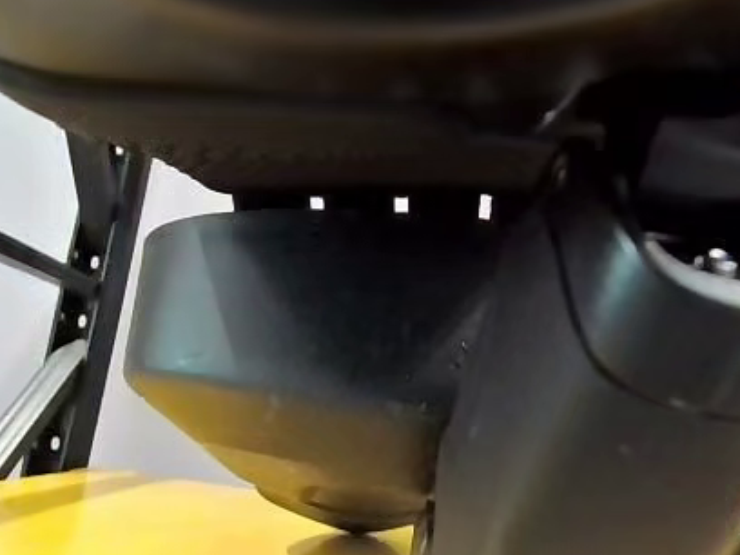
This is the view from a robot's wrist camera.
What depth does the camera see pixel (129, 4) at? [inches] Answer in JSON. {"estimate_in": 1.9}
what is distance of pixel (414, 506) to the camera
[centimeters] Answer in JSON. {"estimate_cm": 9.3}
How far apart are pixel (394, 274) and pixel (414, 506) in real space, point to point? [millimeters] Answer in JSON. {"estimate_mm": 43}
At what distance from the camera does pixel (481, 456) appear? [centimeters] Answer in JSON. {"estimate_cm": 6.4}
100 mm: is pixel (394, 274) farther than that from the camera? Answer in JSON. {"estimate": false}
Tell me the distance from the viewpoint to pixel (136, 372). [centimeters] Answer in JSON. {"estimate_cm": 8.9}
